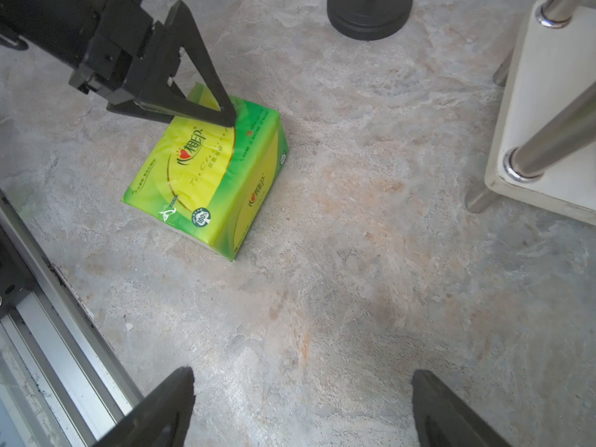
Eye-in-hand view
From the wrist camera view, how far is the black-based stand seen at (365, 19) from the fingertips in mm? 412 mm
how far left right up down to get on the green pack seen at (201, 183)
Measure in mm. 90 mm left, 28 mm up
Forward distance along the gripper's axis, fingertips to the green pack seen at (201, 183) in mm? 154 mm
